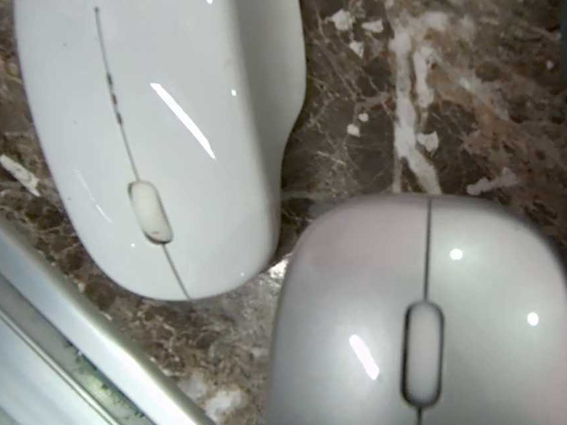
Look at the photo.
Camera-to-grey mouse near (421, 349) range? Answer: 0.074 m.
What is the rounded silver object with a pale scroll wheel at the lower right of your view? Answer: It is a computer mouse.
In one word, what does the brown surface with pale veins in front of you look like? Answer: Marble
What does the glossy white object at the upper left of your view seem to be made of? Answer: It seems to be made of shiny plastic.
